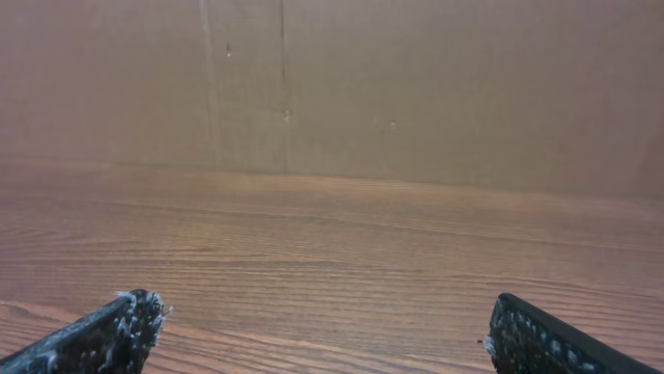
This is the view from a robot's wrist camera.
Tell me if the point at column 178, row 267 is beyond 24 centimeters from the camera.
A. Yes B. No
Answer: A.
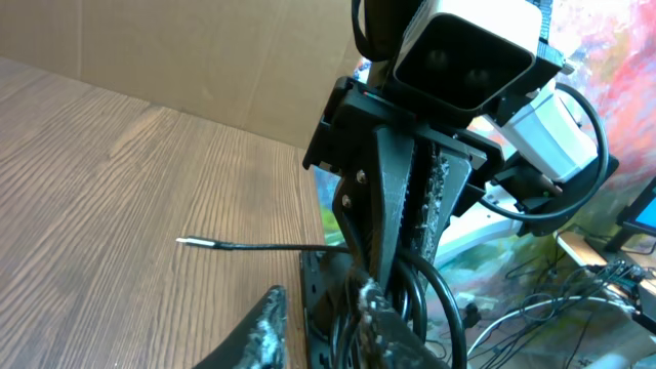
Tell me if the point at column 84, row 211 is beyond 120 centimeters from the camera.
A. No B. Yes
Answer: A.
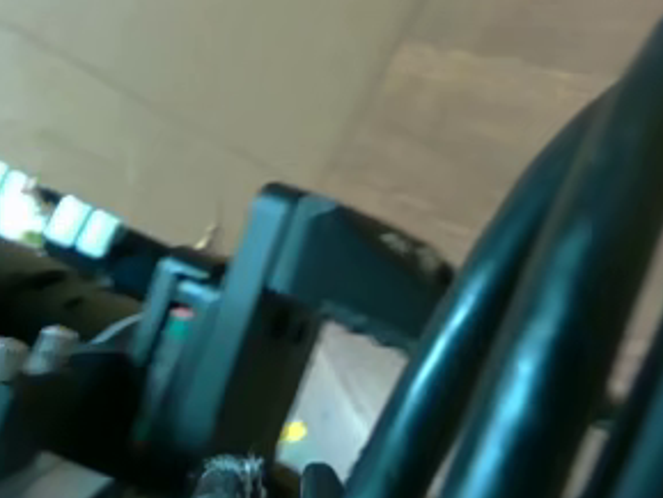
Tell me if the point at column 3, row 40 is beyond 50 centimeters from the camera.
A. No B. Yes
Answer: B.
